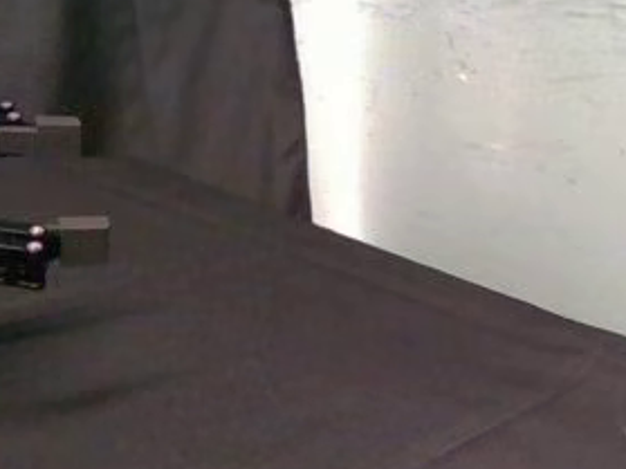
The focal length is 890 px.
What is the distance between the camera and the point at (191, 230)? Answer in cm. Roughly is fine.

It's about 68 cm away.

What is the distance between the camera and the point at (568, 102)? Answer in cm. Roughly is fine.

It's about 83 cm away.

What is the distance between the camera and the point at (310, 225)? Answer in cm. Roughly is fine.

It's about 68 cm away.

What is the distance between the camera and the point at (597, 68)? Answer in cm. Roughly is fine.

It's about 79 cm away.

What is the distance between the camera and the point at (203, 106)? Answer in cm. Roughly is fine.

It's about 98 cm away.

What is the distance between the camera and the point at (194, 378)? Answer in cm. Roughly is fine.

It's about 44 cm away.

